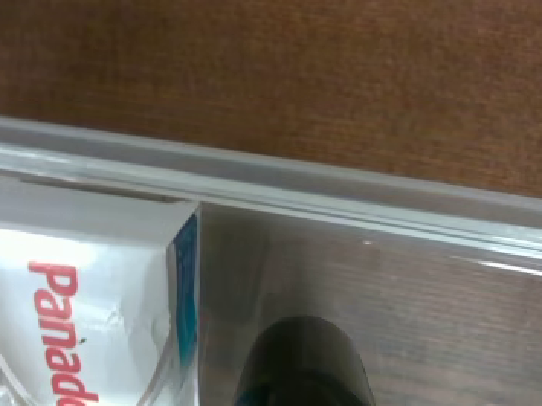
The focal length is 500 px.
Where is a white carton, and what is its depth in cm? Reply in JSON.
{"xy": [77, 260], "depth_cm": 9.9}
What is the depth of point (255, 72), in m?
0.167
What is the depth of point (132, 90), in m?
0.173
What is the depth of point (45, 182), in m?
0.180
